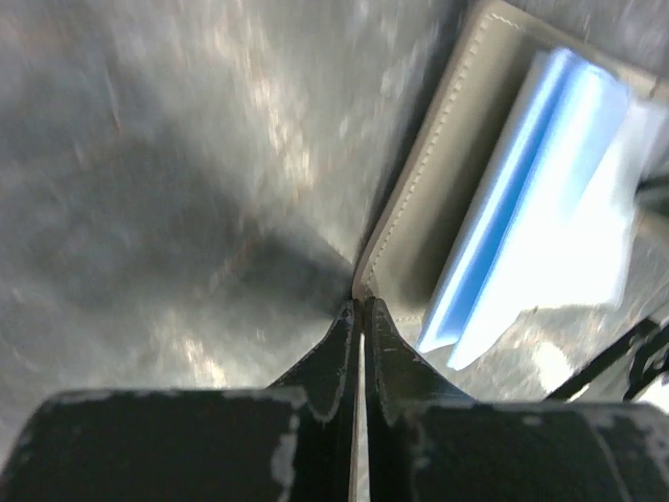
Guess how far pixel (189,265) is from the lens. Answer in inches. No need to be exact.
5 in
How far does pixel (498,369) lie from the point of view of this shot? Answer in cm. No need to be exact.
23 cm
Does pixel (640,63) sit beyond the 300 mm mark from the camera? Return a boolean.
false
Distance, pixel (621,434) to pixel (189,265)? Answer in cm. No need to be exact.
10 cm
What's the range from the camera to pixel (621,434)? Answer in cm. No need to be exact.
3 cm
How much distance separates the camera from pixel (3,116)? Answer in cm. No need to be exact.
8 cm
